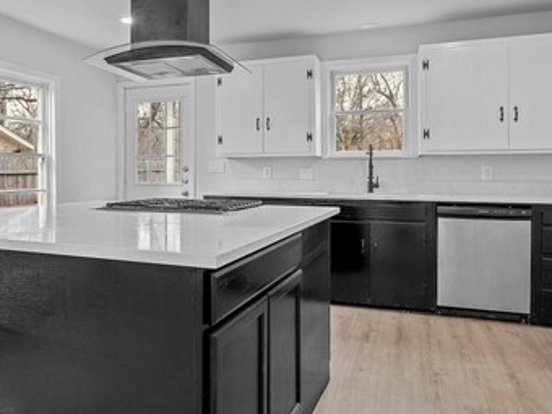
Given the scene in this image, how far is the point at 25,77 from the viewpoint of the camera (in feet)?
13.6

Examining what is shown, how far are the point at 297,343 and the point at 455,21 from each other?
11.9 ft

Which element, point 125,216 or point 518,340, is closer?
point 125,216

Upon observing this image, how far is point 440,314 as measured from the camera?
13.8 ft

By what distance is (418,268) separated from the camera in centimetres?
421

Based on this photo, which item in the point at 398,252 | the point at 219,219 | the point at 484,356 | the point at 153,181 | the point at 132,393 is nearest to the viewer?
the point at 132,393

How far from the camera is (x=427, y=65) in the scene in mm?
4418

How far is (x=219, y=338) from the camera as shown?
1386mm

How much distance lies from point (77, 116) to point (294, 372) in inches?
149

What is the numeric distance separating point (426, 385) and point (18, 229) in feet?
7.29

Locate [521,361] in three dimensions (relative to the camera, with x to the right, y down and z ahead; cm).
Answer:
(144, 90, 327)

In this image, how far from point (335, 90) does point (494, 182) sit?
5.40 ft

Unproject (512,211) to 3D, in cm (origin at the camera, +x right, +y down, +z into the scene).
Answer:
(173, 2, 398)

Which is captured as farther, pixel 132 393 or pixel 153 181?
pixel 153 181

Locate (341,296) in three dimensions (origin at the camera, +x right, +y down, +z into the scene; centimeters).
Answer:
(53, 74, 439)

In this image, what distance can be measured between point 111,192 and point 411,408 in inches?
157

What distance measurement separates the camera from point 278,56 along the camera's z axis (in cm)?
510

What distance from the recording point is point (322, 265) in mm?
2528

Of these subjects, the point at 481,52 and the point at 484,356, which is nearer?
the point at 484,356

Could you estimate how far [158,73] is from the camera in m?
2.78

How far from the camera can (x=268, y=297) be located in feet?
5.74

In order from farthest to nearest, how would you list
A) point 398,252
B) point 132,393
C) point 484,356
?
point 398,252 > point 484,356 > point 132,393

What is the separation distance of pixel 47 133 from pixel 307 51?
105 inches
